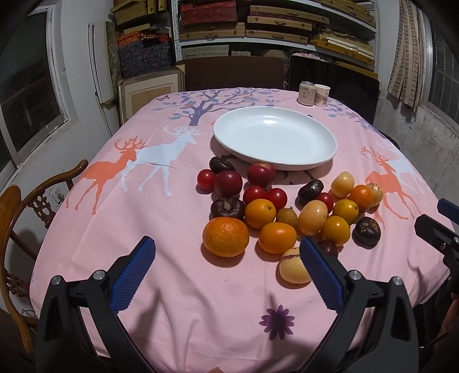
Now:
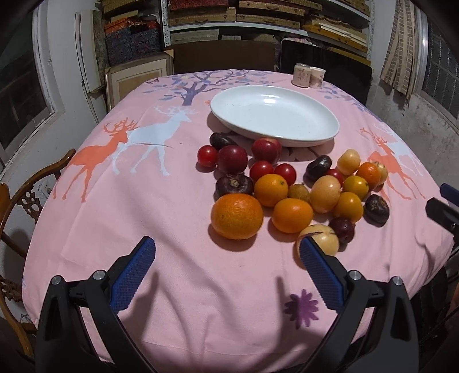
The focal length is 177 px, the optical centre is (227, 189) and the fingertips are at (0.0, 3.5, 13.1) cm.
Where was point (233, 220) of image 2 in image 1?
[219, 241]
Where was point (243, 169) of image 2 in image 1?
[238, 192]
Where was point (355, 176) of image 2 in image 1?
[347, 199]
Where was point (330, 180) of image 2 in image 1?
[318, 205]
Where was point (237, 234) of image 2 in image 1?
[223, 252]
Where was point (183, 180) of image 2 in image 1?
[183, 201]
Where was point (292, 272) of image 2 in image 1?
[273, 289]
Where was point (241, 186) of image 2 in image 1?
[233, 209]
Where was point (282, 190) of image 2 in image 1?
[269, 214]
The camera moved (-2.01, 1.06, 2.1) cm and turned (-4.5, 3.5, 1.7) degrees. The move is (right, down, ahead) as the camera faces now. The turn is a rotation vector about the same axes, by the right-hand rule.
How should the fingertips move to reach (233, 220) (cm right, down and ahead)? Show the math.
Same point in image 1: (219, 241)
Lens distortion: small
With the camera's turn undone = (219, 241) rotated by (4.5, -3.5, -1.7) degrees = (210, 227)
Shift in x = 210 - 233 = -23 px
Pixels from centre = 210 - 227 = -17 px
Depth = (focal length * move right - pixels from centre * move ahead) / shift = (177 * (-2.01) - (-17) * 2.1) / (-23) = (-355.77 - (-35.7)) / (-23) = -320.07 / (-23) = 13.9 cm
Right of the camera = (x - centre x) * depth / focal length = (233 - 227) * 13.9 / 177 = 0.5 cm
Down from the camera = (y - centre y) * depth / focal length = (220 - 189) * 13.9 / 177 = 2.4 cm
Offset = (right, down, depth) - fingertips = (0.5, 2.4, 13.9) - (0.0, 3.5, 13.1) = (0.5, -1.1, 0.8) cm
Between the fingers? maybe
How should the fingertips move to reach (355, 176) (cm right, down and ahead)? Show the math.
Same point in image 1: (347, 199)
Lens distortion: too large to triangulate
Estimated depth ~ 18.3 cm
Right of the camera ~ 16.6 cm
Down from the camera ~ -1.7 cm
Offset = (right, down, depth) - fingertips = (16.6, -1.7, 18.3) - (0.0, 3.5, 13.1) = (16.6, -5.2, 5.2) cm
Between the fingers? no
